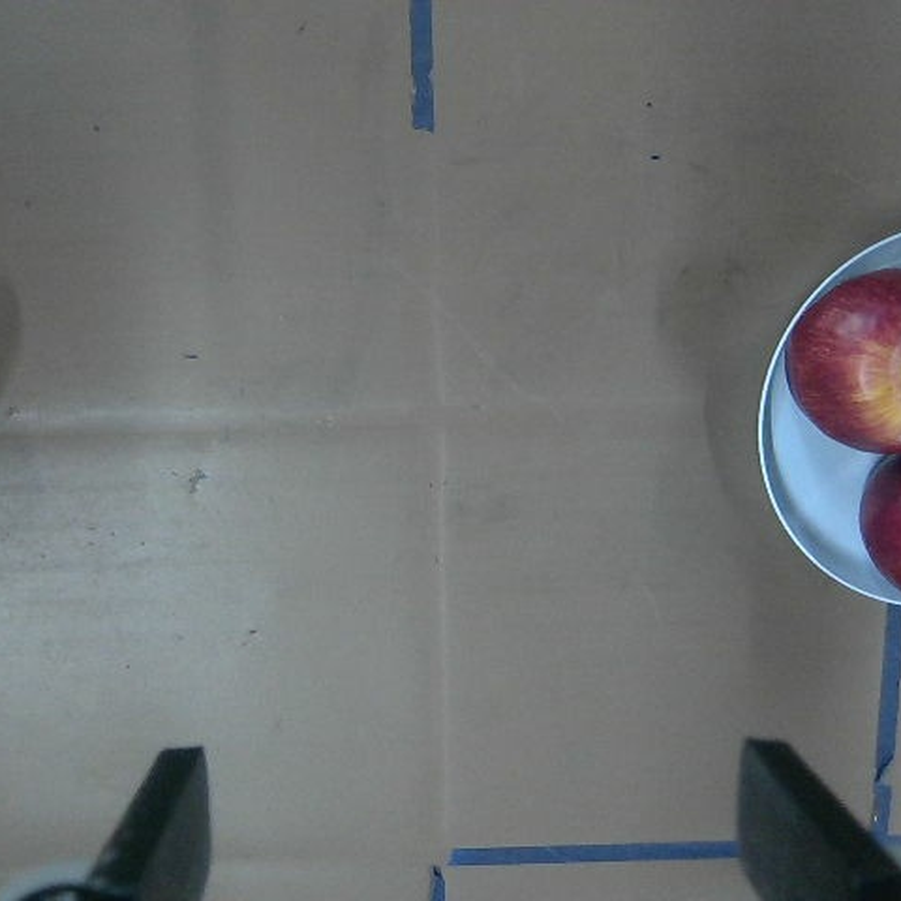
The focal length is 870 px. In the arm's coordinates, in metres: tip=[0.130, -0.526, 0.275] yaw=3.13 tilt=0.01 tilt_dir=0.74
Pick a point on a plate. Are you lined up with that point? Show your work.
Plate: pixel (815, 477)
Where the gripper would land: (432, 515)
Gap right in the image ≈ 0.185 m
Gap up in the image ≈ 0.017 m
Image right, in the arm's axes = (cos(yaw), sin(yaw)) = (cos(3.13), sin(3.13)) = (-1.000, 0.012)
Image up, in the arm's axes = (-sin(yaw), cos(yaw)) = (-0.012, -1.000)
Move = gap right · image right + gap up · image up = 0.185 · (-1.000, 0.012) + 0.017 · (-0.012, -1.000) = (-0.185, -0.015) m
Goal = tip + move = (0.130, -0.526) + (-0.185, -0.015) = (-0.055, -0.541) m
Length of the move = √((-0.185)² + (-0.015)²) = 0.186 m
Lined up (within 0.02 m)? 0.186 ≥ 0.02, so no
